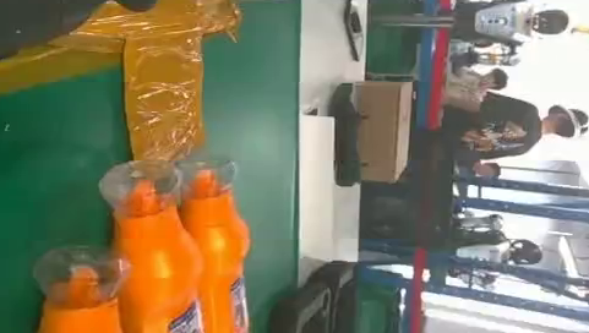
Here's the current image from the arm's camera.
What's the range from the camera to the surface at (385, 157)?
Approximately 105.4 cm
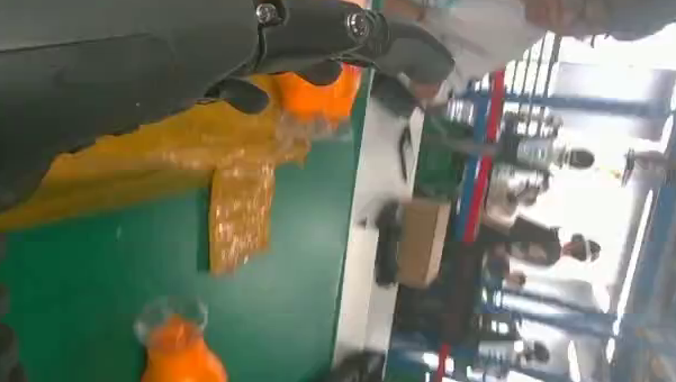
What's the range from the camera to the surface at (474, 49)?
Approximately 103.8 cm
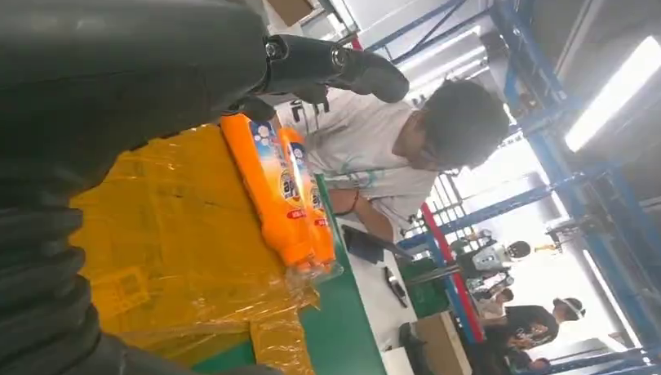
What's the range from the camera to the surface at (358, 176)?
Approximately 103.9 cm
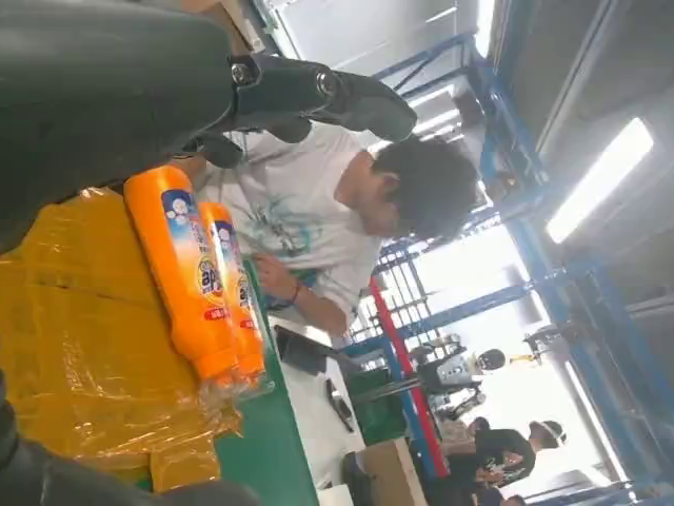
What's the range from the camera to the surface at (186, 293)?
Approximately 51.0 cm
